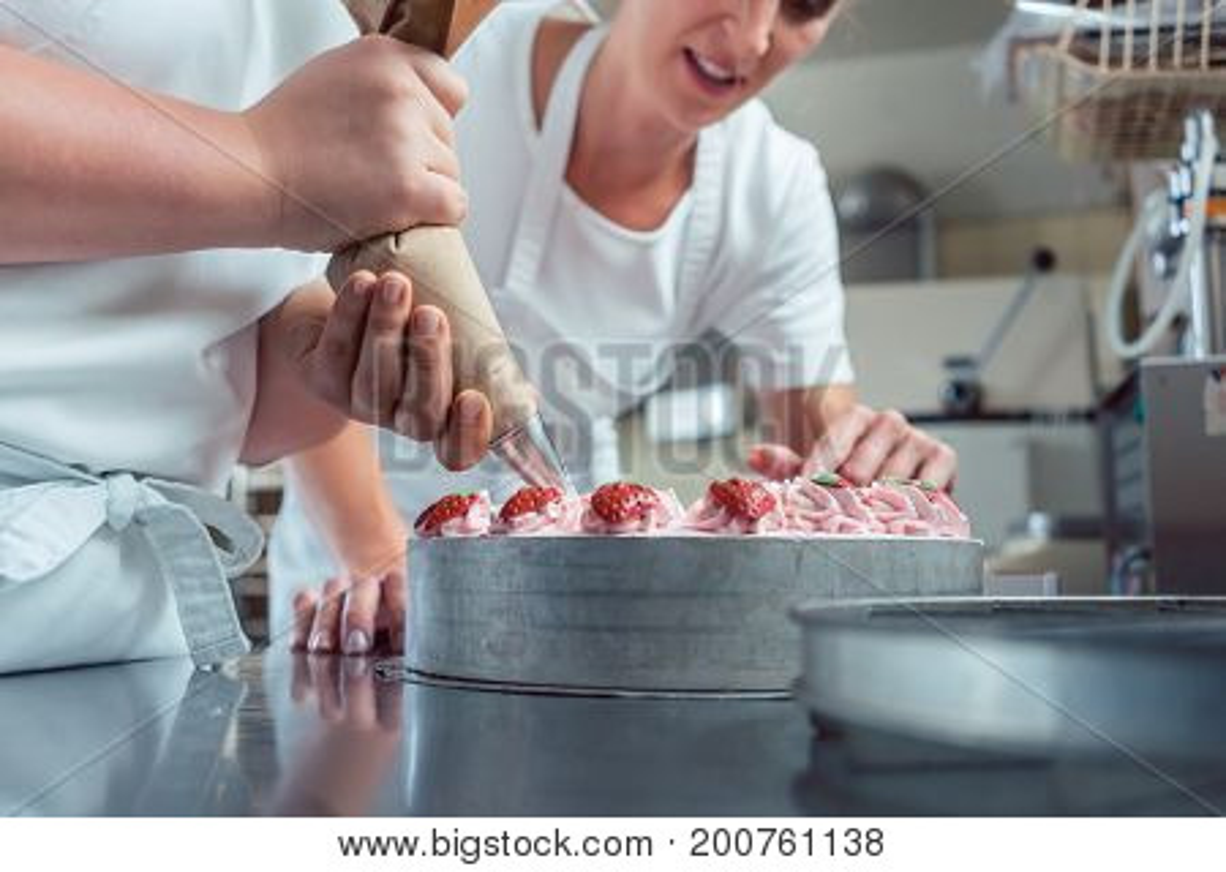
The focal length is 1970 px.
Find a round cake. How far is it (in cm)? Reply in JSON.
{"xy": [668, 579], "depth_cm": 89.4}
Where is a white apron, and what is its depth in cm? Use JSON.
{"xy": [532, 328], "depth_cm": 120.0}
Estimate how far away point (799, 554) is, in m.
0.89
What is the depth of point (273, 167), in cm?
92.1
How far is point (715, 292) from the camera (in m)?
1.31
